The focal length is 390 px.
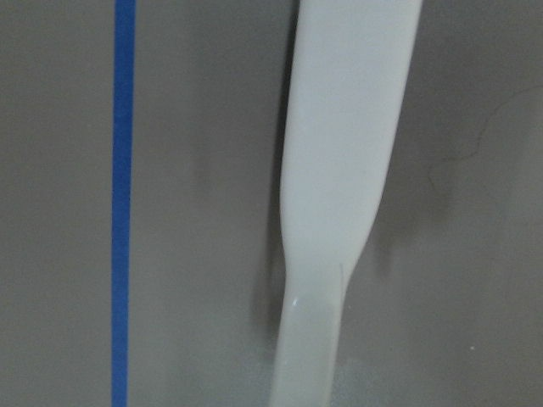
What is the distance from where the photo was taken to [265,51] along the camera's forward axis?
0.18m

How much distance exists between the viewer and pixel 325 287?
18.0 centimetres

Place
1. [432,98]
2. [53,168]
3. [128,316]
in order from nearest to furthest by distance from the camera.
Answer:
[432,98] → [53,168] → [128,316]

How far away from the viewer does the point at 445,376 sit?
8.74 inches

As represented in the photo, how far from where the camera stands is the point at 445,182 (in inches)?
7.59

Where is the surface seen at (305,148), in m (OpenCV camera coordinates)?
(0.015, -0.023, 0.171)

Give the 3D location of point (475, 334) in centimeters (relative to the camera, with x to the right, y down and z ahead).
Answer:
(11.1, 7.2, 21.4)

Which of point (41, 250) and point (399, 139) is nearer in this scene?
point (399, 139)

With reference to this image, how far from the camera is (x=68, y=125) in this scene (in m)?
0.20

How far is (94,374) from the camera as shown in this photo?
24.0cm

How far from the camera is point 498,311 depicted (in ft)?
0.69

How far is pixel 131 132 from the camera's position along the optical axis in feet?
0.65

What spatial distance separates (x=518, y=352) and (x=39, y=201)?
274 millimetres

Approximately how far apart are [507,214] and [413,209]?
1.82 inches

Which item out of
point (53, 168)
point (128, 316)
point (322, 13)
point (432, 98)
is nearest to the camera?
point (322, 13)

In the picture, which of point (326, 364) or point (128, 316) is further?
point (128, 316)

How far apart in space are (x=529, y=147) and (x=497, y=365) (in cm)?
12.2

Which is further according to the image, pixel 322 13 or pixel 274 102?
pixel 274 102

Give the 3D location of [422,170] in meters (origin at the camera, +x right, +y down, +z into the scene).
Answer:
(0.073, -0.016, 0.192)

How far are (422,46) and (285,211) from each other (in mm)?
97

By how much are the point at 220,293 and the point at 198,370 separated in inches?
2.08

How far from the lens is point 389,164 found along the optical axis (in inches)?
7.57

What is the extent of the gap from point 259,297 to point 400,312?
0.08 m
